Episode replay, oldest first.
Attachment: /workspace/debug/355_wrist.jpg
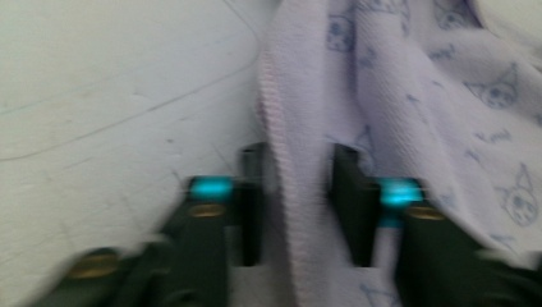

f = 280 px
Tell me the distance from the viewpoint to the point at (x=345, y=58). 146 millimeters
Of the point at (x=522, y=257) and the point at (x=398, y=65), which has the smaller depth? The point at (x=522, y=257)
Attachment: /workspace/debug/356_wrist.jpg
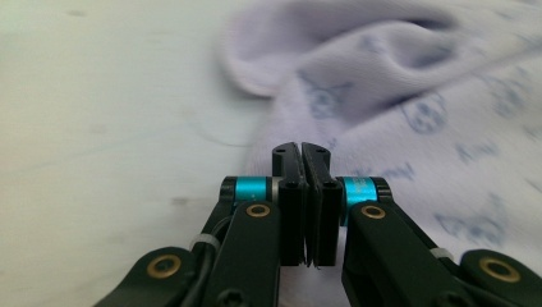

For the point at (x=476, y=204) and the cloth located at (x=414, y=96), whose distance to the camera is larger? The cloth located at (x=414, y=96)
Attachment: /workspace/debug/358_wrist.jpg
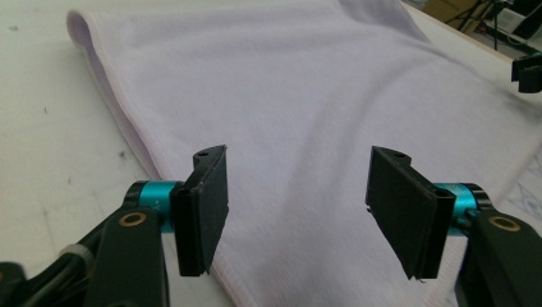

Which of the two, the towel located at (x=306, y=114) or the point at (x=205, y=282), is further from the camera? The towel located at (x=306, y=114)
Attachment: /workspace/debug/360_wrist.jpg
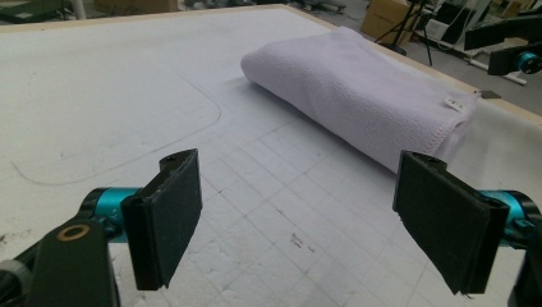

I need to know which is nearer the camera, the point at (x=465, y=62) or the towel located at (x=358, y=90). The towel located at (x=358, y=90)
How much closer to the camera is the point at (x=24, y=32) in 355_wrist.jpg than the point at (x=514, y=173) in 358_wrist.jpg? 88 millimeters
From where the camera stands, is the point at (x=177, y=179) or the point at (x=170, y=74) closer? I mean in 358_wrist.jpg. The point at (x=177, y=179)
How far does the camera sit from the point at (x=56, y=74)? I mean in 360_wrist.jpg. 239 millimeters
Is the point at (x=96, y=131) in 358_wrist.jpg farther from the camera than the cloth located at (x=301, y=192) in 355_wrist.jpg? Yes
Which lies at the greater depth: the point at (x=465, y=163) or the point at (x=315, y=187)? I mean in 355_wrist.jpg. The point at (x=465, y=163)
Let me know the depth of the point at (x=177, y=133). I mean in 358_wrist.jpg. 172 millimeters
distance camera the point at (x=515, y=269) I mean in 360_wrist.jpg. 178 millimeters
